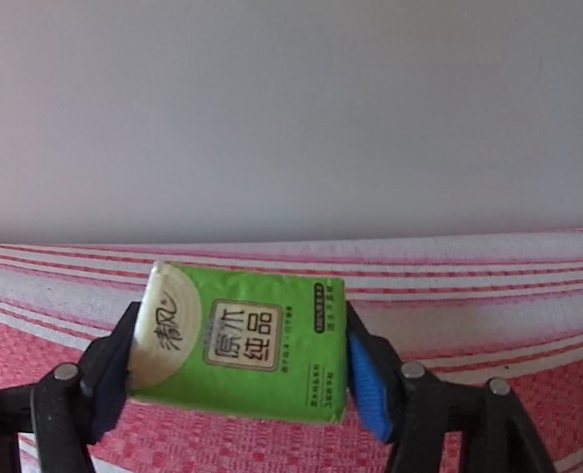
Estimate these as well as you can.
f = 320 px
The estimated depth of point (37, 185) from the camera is 0.161 m.
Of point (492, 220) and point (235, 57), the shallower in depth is point (235, 57).
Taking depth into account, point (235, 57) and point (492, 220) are 0.184 m apart.
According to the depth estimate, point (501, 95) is 0.128 m from the camera.
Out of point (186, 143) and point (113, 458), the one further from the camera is point (186, 143).
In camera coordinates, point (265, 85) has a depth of 0.130 m.
